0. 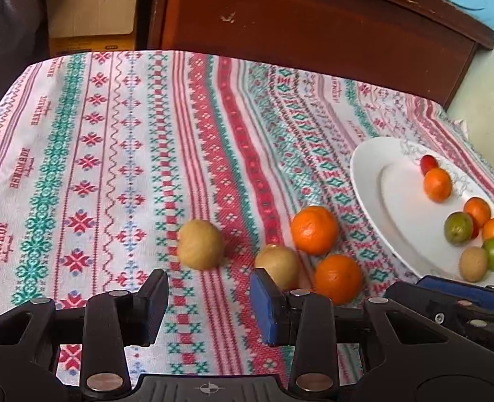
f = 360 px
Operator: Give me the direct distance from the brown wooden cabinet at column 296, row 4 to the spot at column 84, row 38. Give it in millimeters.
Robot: 289 mm
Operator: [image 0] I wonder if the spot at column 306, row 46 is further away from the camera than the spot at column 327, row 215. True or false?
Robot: true
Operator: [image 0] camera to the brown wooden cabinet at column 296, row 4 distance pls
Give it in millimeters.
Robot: 336 mm
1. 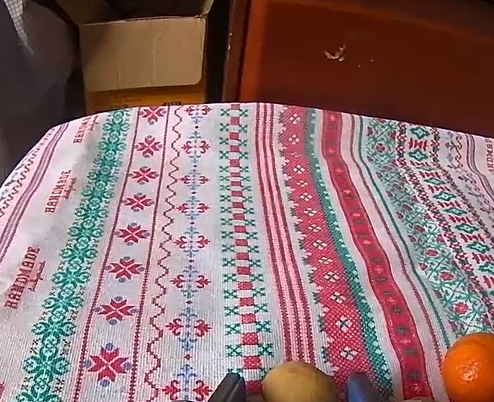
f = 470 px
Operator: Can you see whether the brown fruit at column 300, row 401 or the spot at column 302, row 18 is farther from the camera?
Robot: the spot at column 302, row 18
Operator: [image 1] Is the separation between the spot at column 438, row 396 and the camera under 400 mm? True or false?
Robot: true
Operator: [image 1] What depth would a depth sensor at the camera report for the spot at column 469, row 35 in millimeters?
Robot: 310 mm
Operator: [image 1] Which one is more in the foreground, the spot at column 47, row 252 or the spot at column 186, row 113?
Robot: the spot at column 47, row 252
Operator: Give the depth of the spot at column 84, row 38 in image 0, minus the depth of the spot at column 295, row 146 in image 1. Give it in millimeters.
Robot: 98 mm
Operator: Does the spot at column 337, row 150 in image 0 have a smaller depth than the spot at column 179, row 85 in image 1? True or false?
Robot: true
